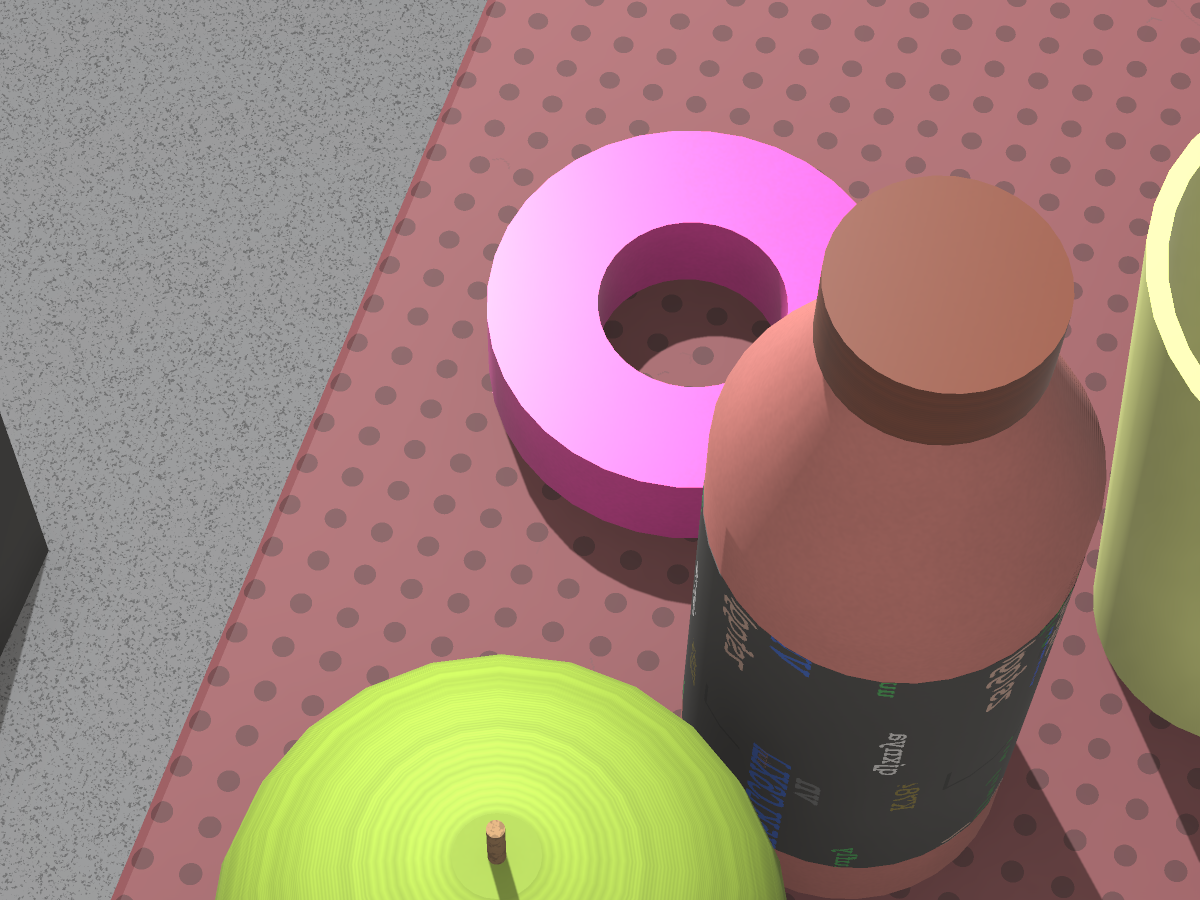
Seen from the camera, the spot at pixel (524, 266) lies further off than the bottle seen at (893, 535) by about 132 mm.
In this image, the depth of the spot at pixel (903, 852) is roughly 453 mm.
Of the pair the spot at pixel (695, 475) and the spot at pixel (477, 715), the one farther out is the spot at pixel (695, 475).
In camera coordinates, the spot at pixel (784, 223) has a depth of 505 mm.
The image puts the spot at pixel (932, 262) at a depth of 352 mm.
The bottle seen at (893, 535) lies at a distance from the spot at pixel (524, 266) of about 147 mm.
As far as I can tell, the spot at pixel (904, 210) is 355 mm from the camera.
